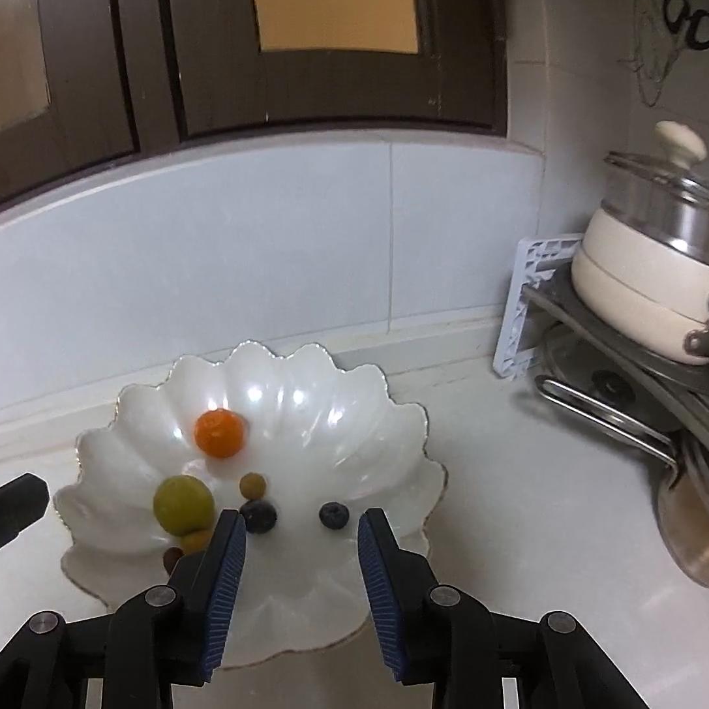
further back: the white scalloped plate or the green fruit at pixel (183, 502)	white scalloped plate
the metal rack vs the orange fruit at pixel (221, 434) nearer camera	metal rack
measured depth of the small olive-coloured fruit at pixel (254, 484) (millimeters)	331
d(the green fruit at pixel (183, 502), the small olive-coloured fruit at pixel (254, 484)) (millimeters)	69
grip width for the orange fruit at pixel (221, 434) (millimeters)	48
